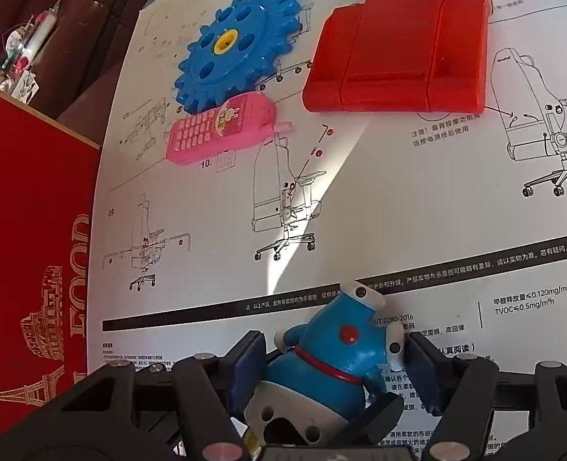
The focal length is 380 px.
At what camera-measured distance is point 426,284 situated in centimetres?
15.8

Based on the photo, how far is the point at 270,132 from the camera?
0.741ft

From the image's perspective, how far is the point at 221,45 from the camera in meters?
0.280

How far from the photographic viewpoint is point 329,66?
198 mm

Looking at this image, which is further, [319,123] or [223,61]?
[223,61]

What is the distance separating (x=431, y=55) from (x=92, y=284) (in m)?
0.327

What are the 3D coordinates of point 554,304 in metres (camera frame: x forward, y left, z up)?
(0.123, -0.105, -0.029)

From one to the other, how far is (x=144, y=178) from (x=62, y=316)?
5.59 inches

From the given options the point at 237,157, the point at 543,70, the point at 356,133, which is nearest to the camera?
the point at 543,70

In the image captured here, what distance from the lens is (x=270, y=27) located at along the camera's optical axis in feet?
0.815

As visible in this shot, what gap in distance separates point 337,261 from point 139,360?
0.178 meters

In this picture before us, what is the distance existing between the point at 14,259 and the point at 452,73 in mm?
330

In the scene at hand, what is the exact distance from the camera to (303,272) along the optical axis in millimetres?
197

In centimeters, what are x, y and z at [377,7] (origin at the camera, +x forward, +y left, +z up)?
(18.7, -4.9, 12.6)

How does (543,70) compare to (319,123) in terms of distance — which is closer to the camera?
(543,70)

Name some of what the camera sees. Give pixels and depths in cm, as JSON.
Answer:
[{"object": "glossy blue figurine", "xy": [327, 368], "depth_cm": 12.3}]

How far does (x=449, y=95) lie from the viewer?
15.4cm

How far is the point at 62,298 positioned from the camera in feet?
0.995
